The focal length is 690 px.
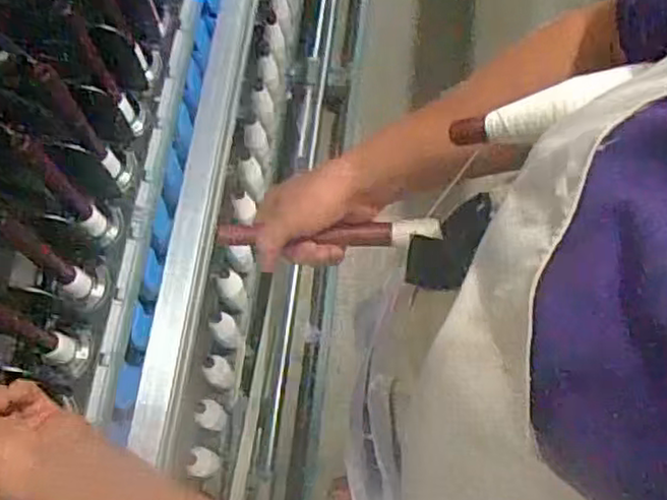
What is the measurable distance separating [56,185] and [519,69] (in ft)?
1.507

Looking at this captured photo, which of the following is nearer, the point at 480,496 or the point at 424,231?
the point at 480,496

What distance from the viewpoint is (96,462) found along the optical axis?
0.456m

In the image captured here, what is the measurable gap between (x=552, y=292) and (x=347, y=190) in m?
0.297

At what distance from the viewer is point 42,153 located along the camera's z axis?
0.652 metres

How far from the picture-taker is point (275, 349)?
1.283 meters

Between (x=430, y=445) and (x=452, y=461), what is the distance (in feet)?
0.057

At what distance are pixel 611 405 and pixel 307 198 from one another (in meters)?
0.361

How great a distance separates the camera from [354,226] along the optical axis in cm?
59.3

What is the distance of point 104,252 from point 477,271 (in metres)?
0.542

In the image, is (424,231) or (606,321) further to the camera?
(424,231)

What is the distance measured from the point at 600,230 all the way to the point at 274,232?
0.344m

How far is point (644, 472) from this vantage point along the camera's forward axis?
8.33 inches

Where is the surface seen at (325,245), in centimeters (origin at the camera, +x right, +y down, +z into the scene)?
(-0.7, -0.4, 59.5)

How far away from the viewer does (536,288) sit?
27.2 cm

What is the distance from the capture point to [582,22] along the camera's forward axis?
45.9 centimetres

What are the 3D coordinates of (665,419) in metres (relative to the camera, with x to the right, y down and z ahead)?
(0.105, 0.053, 0.218)

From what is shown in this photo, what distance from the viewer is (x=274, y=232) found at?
57.4 cm

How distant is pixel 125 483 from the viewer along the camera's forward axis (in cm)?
44.9

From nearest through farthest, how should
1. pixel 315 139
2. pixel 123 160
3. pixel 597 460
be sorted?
pixel 597 460 → pixel 123 160 → pixel 315 139

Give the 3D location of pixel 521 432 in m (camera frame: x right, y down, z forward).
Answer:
(0.068, 0.066, 0.248)

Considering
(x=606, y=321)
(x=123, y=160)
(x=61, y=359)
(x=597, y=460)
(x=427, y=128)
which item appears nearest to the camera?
(x=597, y=460)

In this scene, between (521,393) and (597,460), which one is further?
(521,393)
